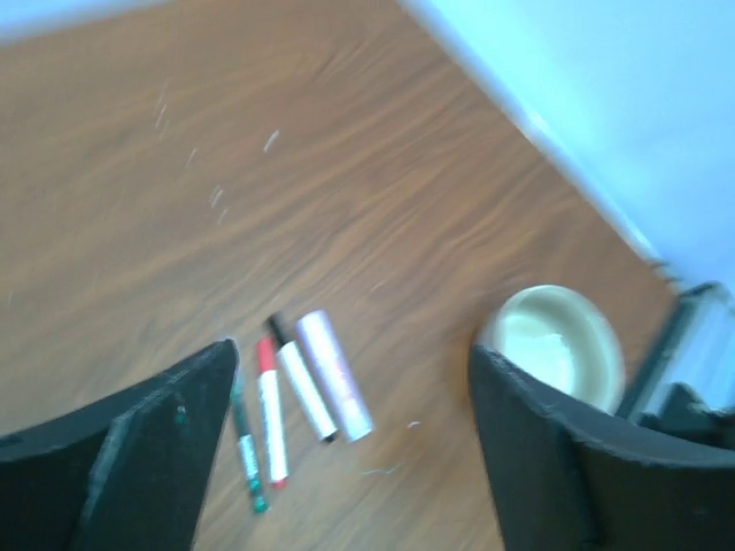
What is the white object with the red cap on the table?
It looks like a marker pen.
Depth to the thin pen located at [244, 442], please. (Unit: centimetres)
36 cm
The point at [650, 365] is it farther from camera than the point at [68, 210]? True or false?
true
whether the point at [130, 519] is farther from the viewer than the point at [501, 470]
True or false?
false
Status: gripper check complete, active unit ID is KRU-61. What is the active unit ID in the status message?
The active unit ID is KRU-61.
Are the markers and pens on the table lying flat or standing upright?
They are lying flat on the table.
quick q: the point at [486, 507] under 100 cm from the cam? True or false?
true
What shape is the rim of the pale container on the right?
Round, like a circle
